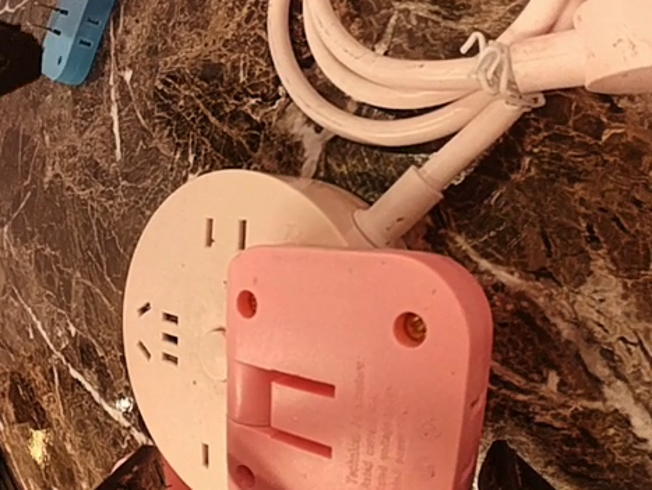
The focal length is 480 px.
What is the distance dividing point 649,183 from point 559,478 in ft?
0.242

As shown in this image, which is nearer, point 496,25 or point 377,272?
point 377,272

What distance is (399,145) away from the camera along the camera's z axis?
0.401ft

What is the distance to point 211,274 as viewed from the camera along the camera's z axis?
0.126 meters

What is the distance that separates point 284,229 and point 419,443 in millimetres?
58

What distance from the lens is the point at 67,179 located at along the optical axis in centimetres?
24.1

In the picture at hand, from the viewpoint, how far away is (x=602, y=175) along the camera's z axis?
9.7cm

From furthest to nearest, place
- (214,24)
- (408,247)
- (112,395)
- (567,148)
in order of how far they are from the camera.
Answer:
(112,395) → (214,24) → (408,247) → (567,148)

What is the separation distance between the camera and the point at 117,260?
207 millimetres

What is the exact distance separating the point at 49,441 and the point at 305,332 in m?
0.282

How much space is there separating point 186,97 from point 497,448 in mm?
163

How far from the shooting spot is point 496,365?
0.366 ft

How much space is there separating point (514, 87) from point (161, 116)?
5.88 inches

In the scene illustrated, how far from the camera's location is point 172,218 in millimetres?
136

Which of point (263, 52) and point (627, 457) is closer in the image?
point (627, 457)

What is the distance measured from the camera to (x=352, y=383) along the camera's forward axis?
0.082 metres

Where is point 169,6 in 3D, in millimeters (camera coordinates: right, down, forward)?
(-71, -107, 190)

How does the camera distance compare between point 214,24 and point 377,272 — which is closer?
point 377,272

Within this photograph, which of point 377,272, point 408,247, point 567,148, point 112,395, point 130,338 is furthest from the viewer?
point 112,395

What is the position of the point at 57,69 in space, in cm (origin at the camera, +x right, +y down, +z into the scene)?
(-14.8, -9.6, 22.4)

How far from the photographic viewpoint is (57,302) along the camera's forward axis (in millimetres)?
249

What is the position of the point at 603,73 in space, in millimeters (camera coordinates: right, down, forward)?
(50, -30, 72)
